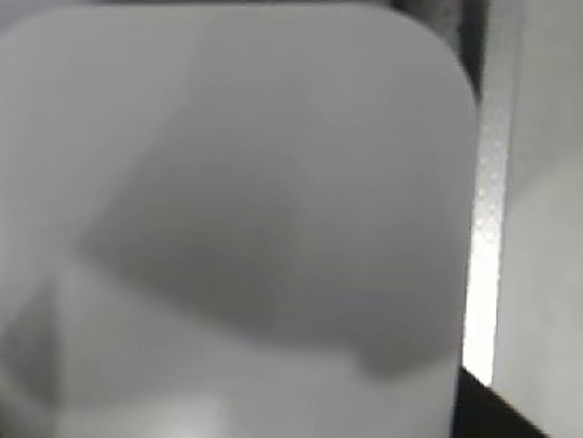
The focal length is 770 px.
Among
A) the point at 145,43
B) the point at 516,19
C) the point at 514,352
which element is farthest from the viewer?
the point at 514,352

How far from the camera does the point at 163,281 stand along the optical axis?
92 millimetres

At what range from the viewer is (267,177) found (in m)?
0.090

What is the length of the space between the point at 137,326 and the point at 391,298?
1.23 inches

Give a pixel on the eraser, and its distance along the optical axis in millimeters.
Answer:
(224, 323), 94 millimeters

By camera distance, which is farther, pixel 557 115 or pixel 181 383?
pixel 557 115

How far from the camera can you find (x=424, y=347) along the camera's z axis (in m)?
0.097

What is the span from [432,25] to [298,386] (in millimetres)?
56

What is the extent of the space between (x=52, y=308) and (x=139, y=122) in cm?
2.5

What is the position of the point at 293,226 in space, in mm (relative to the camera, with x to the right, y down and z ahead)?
(0, 1, 91)

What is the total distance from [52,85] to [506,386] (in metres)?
0.107

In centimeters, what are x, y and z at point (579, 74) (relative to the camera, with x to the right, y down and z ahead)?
(4.5, -2.3, 12.8)

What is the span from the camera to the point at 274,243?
0.301ft

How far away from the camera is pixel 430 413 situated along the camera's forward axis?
0.101 metres

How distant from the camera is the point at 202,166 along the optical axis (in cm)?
8.9

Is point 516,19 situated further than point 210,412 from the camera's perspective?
Yes

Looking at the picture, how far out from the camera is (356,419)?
0.099 meters

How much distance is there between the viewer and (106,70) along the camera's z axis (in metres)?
0.086
